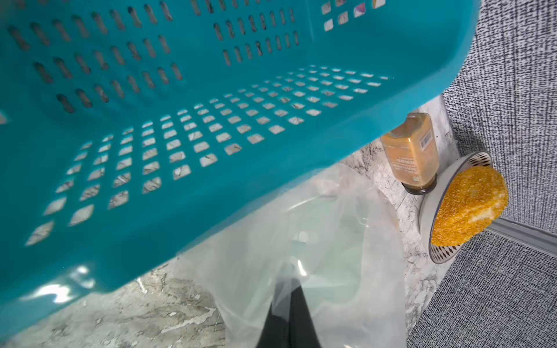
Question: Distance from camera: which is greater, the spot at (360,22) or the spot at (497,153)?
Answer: The spot at (497,153)

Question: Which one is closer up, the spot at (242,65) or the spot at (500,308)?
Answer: The spot at (242,65)

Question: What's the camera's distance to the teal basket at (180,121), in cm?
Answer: About 11.1 cm

